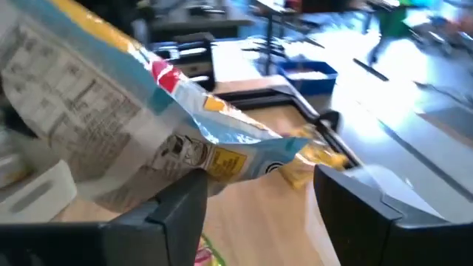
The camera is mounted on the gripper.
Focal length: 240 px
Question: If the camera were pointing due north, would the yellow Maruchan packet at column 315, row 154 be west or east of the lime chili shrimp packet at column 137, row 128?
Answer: east

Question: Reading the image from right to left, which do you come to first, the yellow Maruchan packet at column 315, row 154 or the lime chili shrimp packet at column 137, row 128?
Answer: the yellow Maruchan packet

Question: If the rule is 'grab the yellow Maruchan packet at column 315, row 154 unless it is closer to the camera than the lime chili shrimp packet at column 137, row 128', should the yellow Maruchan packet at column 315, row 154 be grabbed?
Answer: yes

